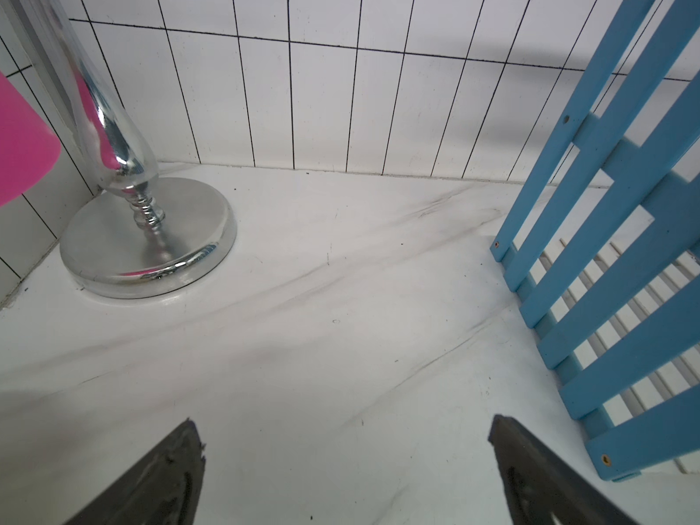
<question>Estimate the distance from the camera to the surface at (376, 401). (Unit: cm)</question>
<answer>Roughly 21.1 cm.</answer>
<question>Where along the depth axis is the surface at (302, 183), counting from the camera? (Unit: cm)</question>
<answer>Roughly 37.4 cm.</answer>
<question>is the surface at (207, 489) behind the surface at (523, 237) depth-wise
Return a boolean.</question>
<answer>False</answer>
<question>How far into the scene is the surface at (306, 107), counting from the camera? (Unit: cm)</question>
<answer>Roughly 37.0 cm.</answer>
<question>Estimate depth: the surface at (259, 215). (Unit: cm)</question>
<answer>Roughly 32.5 cm.</answer>
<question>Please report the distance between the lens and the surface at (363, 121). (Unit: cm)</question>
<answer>Roughly 38.9 cm.</answer>
